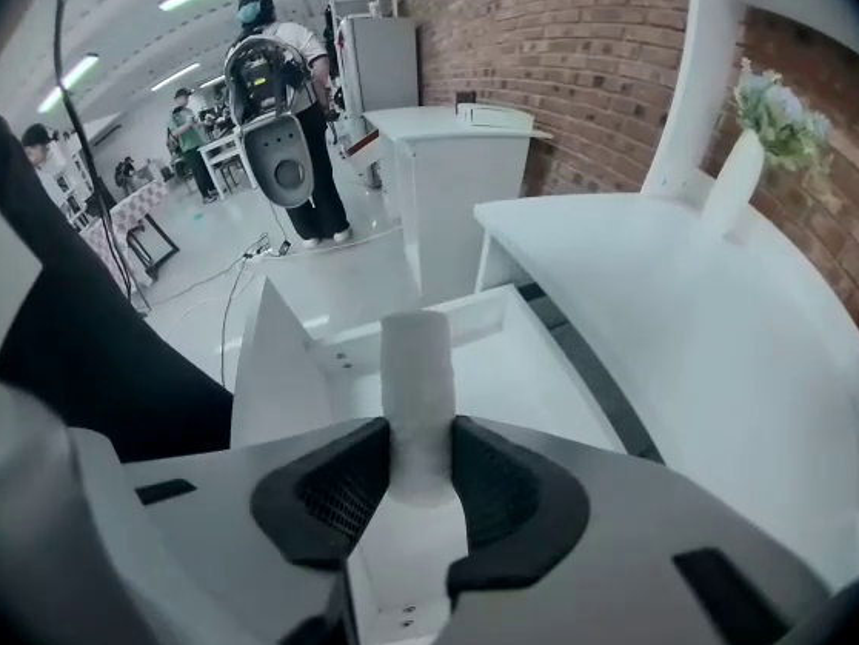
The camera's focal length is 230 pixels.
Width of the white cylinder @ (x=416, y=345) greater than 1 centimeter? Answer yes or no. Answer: Yes.
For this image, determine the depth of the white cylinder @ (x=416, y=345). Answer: Along the camera's viewing axis, the white cylinder @ (x=416, y=345) is 10.5 centimeters out.
